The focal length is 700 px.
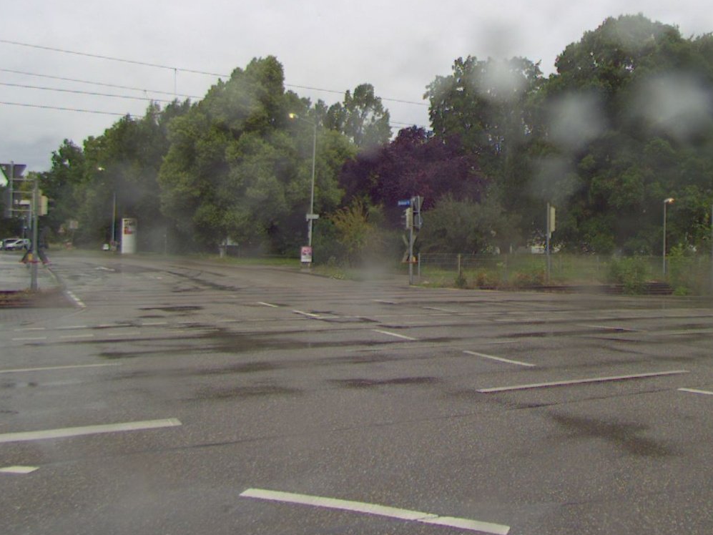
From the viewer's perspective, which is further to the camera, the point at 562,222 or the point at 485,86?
the point at 485,86

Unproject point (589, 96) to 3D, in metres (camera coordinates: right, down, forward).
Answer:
(15.19, -10.73, 44.56)

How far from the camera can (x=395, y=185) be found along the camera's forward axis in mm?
45357

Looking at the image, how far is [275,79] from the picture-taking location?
58126mm

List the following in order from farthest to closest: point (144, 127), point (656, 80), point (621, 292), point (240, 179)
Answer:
1. point (144, 127)
2. point (240, 179)
3. point (656, 80)
4. point (621, 292)

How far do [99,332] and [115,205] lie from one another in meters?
69.9

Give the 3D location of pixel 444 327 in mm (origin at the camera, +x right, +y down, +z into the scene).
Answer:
(1588, 1027, 12688)

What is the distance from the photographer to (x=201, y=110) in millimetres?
54420

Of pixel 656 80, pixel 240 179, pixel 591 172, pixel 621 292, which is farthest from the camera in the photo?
pixel 240 179

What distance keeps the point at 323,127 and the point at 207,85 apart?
54.5 ft

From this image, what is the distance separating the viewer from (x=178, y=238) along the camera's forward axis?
7200 cm

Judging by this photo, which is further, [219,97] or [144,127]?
[144,127]

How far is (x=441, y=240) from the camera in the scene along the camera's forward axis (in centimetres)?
3864

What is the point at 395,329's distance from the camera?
1226 centimetres

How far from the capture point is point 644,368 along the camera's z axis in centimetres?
844

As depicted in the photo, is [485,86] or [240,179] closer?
[240,179]

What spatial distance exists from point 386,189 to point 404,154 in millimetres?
2689

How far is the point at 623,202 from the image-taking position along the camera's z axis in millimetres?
48293

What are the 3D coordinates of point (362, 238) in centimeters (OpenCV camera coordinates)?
(41, -170, 4211)

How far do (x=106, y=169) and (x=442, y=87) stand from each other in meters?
34.2

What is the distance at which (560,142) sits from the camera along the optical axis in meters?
47.5

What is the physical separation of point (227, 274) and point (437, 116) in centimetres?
2835

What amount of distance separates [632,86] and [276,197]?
2649cm
